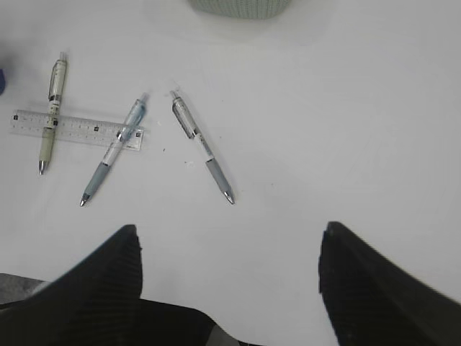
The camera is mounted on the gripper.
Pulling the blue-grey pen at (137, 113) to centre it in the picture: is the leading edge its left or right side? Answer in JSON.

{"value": "right"}

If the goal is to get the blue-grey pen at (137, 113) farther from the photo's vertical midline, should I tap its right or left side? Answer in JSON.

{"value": "right"}

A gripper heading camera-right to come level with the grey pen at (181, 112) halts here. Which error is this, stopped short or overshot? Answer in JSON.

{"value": "overshot"}

